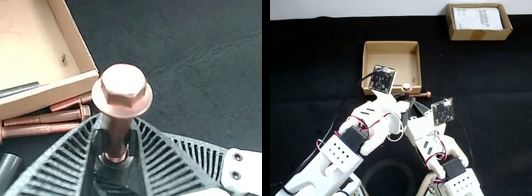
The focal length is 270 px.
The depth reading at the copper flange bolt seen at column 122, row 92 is 0.094 m.
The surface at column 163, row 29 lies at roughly 0.321 m from the camera.
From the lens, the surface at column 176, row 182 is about 0.088 m away.
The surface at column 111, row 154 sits 0.132 m from the camera.
